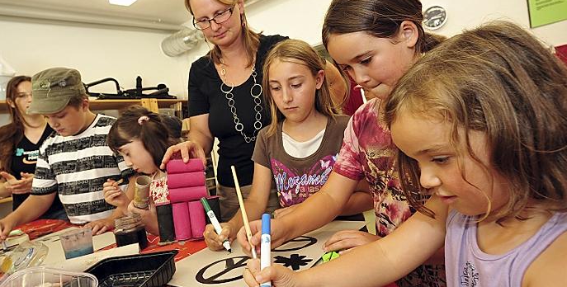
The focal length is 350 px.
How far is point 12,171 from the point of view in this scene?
2507 mm

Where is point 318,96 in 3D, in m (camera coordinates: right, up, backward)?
(0.14, 0.19, -1.44)

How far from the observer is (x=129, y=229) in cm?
113

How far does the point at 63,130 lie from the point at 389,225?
1.77m

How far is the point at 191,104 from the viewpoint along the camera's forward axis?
5.74ft

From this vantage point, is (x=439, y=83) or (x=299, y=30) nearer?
(x=439, y=83)

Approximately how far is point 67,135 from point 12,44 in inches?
115

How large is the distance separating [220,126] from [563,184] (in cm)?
132

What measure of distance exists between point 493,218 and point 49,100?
6.39ft

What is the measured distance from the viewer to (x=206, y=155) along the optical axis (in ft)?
5.89

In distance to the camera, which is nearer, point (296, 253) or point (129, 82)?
point (296, 253)

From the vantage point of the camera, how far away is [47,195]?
6.58ft

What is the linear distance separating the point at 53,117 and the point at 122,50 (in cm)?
344

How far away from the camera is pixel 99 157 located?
1.88 m

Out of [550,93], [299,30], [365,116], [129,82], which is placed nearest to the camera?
[550,93]

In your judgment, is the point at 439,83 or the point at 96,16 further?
the point at 96,16

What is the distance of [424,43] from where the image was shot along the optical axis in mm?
958

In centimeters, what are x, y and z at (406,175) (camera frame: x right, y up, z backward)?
(29, -8, -83)

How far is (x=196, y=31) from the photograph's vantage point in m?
4.86

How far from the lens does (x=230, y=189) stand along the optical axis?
165cm

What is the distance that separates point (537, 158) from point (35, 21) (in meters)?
5.10

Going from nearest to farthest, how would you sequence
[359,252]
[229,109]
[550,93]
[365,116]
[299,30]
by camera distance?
[550,93], [359,252], [365,116], [229,109], [299,30]

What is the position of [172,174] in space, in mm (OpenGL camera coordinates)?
(-362, -101, -1142)
